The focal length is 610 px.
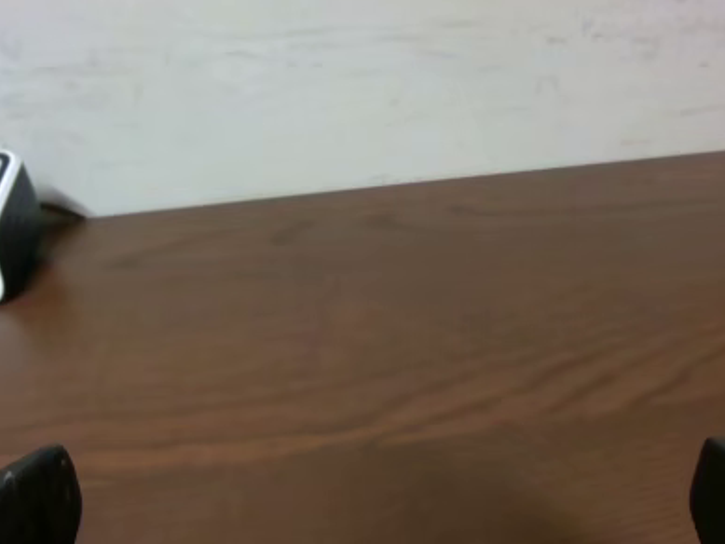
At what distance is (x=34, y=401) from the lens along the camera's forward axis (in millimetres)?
368

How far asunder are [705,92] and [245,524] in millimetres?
593

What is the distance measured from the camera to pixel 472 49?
0.551 meters

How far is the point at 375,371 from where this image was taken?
36.9cm

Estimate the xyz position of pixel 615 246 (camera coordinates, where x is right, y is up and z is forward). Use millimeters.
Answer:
(204, 20, 479)

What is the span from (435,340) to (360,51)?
0.941 feet

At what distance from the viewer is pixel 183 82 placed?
1.762ft

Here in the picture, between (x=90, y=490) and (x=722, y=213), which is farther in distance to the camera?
(x=722, y=213)

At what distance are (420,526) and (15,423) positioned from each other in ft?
0.799

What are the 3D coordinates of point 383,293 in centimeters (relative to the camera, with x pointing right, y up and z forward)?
(1.6, -1.6, 44.5)

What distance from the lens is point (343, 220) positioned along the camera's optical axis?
555 millimetres

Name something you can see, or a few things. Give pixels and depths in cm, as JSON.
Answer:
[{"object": "pale wall", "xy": [347, 41], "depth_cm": 53.5}]

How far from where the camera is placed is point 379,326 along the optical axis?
1.339ft

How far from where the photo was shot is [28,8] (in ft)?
1.623

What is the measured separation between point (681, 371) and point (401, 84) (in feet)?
1.141

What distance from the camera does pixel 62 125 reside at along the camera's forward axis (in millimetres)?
543

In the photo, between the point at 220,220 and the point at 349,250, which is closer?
the point at 349,250
